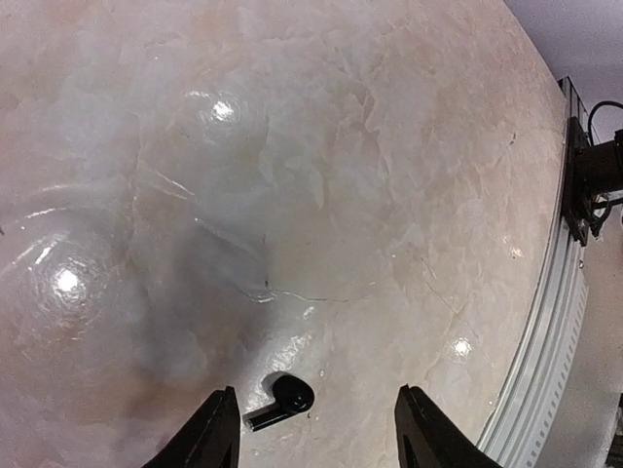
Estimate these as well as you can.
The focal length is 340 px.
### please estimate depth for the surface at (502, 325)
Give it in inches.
8.8 in.

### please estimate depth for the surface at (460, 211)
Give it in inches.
8.4 in.

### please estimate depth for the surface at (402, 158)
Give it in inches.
7.6 in.

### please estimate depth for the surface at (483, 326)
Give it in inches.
8.3 in.

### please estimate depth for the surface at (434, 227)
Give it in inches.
7.8 in.

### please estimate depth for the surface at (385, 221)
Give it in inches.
7.1 in.

